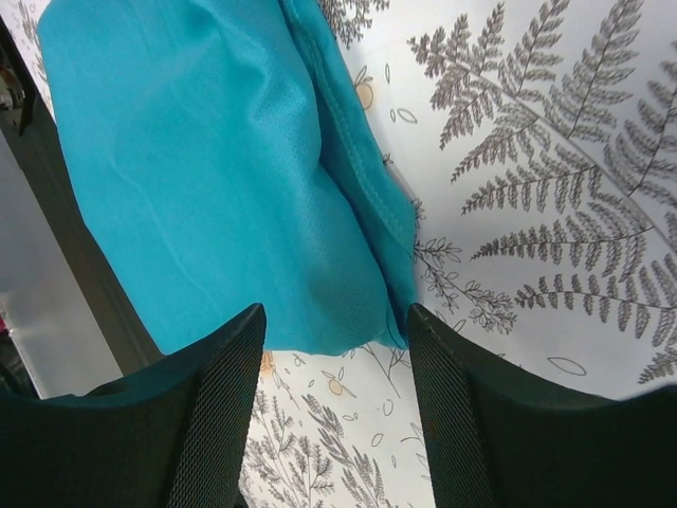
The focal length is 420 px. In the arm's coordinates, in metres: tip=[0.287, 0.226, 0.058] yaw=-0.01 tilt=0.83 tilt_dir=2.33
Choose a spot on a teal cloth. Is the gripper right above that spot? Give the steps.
Teal cloth: pixel (234, 187)
Spot straight below the gripper: (357, 299)
Error right in the picture ≈ -0.073 m
Error up in the picture ≈ 0.036 m
Picture right, in the arm's axes = (cos(yaw), sin(yaw)) = (cos(-0.01), sin(-0.01)) = (1.000, -0.010)
Picture up, in the arm's axes = (-sin(yaw), cos(yaw)) = (0.010, 1.000)
Move = error right × picture right + error up × picture up = -0.073 × (1.000, -0.010) + 0.036 × (0.010, 1.000) = (-0.073, 0.037) m
Goal = tip + move = (0.287, 0.226) + (-0.073, 0.037) = (0.214, 0.263) m
Distance to move = √((-0.073)² + 0.037²) = 0.082 m
Lined up (within 0.02 m)? 0.082 ≥ 0.02, so no
